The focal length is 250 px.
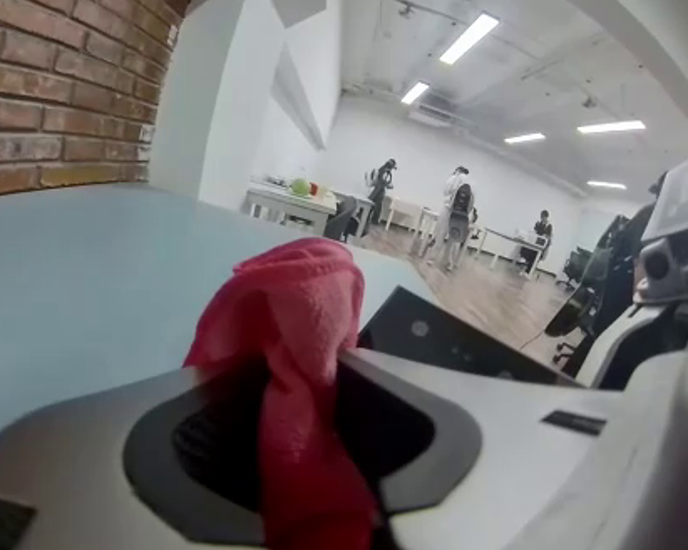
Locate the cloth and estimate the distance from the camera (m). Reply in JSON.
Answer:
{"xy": [288, 308], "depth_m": 0.087}

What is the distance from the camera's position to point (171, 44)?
0.412 m

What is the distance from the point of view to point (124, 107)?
0.378 meters

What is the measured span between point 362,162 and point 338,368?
4.840 m

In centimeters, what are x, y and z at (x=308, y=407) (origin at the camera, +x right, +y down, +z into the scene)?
(-1.1, 4.7, 8.7)

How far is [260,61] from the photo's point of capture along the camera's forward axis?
2.112 ft

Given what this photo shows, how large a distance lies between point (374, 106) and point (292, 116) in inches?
111.38

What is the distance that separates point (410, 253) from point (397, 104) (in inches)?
108.79

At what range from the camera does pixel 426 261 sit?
3859mm

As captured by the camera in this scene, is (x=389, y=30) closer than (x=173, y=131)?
No

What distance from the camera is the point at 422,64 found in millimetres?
3113

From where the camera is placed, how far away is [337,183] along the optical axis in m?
4.603

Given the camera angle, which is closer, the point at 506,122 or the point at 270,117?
the point at 270,117

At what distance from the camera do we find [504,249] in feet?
16.793

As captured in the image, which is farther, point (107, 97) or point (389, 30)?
point (389, 30)

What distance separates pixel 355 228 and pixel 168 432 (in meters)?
2.592

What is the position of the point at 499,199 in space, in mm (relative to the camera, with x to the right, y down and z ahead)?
(3253, -1407, 4833)

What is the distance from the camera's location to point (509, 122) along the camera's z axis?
411.3 cm
